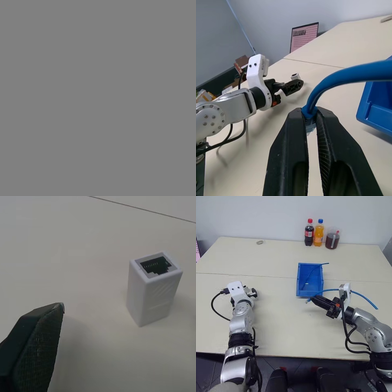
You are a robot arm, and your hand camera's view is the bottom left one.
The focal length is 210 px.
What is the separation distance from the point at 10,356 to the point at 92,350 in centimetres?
5.6

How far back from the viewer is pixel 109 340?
116 mm

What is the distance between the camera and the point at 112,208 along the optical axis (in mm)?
203

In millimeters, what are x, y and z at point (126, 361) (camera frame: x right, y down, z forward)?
(14, 34, 107)

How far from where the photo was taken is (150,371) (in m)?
0.10

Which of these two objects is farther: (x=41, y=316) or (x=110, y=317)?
(x=110, y=317)

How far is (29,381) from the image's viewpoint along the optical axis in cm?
6.5

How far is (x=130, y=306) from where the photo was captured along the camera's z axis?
0.396ft

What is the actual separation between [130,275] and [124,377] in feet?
0.16

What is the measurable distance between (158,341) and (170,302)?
2.2 cm

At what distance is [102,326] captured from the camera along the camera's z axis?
0.12m

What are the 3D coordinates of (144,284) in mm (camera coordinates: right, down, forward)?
(21, -4, 94)

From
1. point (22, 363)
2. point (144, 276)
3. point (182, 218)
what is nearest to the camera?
point (22, 363)

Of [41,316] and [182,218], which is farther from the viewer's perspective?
[182,218]

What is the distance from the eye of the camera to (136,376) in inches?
4.01

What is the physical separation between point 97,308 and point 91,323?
1.0cm

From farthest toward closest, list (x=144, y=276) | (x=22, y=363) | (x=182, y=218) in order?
(x=182, y=218) → (x=144, y=276) → (x=22, y=363)

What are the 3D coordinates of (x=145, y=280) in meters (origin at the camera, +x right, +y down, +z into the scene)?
(0.021, -0.006, 0.093)

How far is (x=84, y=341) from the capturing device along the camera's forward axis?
115 mm

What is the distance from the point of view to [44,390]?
0.08 metres

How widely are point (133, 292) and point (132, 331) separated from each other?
23 mm

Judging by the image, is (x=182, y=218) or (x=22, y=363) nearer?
(x=22, y=363)
